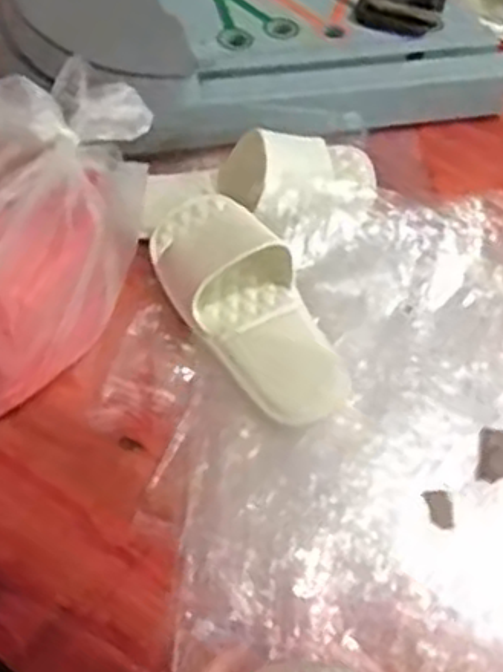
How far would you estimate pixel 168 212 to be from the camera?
0.803 meters

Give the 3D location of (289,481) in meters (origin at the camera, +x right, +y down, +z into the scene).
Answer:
(0.028, 0.110, 0.663)

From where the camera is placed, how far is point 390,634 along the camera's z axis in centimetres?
60.5

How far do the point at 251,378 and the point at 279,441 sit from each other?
62mm

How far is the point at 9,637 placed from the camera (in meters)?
0.585

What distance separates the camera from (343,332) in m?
0.760

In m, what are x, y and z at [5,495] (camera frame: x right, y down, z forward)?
(-0.191, 0.123, 0.667)

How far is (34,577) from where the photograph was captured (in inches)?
25.06

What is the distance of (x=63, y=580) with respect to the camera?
636mm

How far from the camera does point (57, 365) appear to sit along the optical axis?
69.9 cm

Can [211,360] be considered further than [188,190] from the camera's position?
No

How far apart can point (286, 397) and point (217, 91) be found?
1.061 feet

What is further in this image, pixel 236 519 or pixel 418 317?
pixel 418 317

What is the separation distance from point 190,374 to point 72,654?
0.249 metres

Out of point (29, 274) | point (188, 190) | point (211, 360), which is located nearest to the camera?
point (29, 274)

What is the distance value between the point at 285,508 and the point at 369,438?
92mm

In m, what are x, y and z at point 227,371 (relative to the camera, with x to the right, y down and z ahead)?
(-0.021, 0.030, 0.725)

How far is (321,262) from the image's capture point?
2.620 ft

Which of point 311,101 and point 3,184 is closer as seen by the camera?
point 3,184

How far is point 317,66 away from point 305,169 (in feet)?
0.466

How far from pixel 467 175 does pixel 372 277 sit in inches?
7.79

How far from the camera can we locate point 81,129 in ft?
2.341

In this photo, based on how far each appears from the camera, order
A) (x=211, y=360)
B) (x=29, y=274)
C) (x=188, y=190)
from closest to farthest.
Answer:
(x=29, y=274) < (x=211, y=360) < (x=188, y=190)
